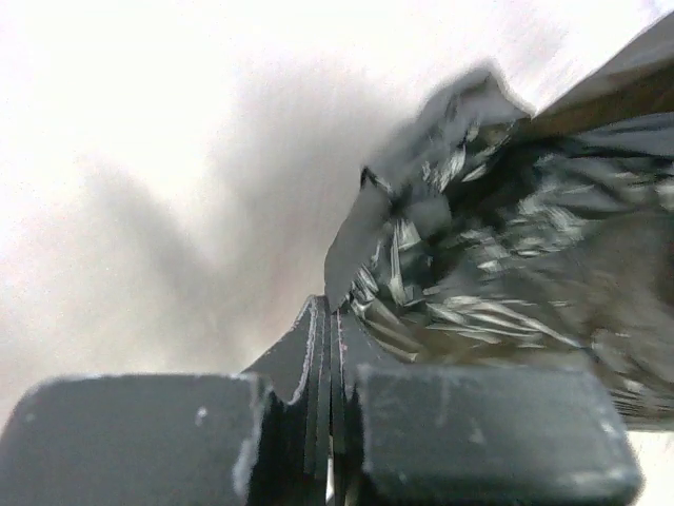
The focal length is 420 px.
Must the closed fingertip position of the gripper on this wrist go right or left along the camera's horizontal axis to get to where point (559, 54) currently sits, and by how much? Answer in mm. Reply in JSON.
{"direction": "right", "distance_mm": 205}

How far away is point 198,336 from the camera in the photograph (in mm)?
247

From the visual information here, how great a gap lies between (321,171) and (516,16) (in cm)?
23.7

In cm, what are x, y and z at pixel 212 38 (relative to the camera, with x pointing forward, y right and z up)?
(26.3, -8.1, 13.9)

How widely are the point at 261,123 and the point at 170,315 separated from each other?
13.4cm

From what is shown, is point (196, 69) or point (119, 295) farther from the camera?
point (196, 69)

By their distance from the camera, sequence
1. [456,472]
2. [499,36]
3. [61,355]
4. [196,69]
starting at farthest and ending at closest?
[499,36], [196,69], [61,355], [456,472]

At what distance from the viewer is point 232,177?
0.261 meters

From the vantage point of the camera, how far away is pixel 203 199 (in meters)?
0.254

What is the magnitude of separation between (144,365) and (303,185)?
14.7cm

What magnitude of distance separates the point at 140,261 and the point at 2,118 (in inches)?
4.09

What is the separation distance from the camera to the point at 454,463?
30mm

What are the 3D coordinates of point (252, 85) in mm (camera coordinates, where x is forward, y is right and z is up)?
(270, -56, 111)

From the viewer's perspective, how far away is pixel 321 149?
284mm

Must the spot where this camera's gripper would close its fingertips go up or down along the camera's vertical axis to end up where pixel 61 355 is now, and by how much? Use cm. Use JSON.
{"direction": "down", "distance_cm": 3.6}

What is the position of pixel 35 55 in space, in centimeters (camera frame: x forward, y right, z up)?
(22.9, -16.9, 11.2)

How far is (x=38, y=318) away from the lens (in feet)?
0.720

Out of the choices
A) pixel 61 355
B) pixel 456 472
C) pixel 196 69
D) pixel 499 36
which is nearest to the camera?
pixel 456 472

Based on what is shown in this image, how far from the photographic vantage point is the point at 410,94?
12.29 inches

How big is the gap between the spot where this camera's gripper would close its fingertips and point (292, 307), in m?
0.123

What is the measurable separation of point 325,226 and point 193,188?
0.088 m

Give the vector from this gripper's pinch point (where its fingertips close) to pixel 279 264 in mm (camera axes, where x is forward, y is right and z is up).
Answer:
(119, -34, 13)

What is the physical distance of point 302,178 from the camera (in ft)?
0.911

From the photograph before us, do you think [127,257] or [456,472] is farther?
[127,257]

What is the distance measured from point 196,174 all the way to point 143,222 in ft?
0.140

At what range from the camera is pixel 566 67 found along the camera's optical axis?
373 millimetres

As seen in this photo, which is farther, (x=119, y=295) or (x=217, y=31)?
(x=217, y=31)
